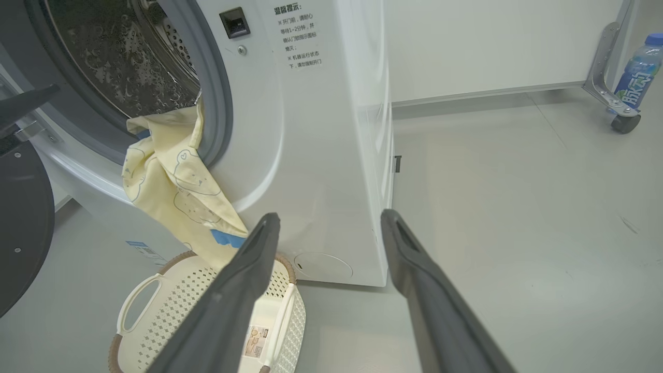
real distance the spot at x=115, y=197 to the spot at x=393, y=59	75.4 centimetres
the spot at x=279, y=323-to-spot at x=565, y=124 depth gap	38.0 centimetres
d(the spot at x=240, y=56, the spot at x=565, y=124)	90.3 centimetres
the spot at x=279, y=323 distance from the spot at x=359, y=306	19.3 centimetres
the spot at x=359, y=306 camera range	48.0 centimetres
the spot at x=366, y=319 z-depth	46.0 centimetres
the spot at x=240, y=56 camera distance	24.4 centimetres
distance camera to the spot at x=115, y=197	43.7 centimetres
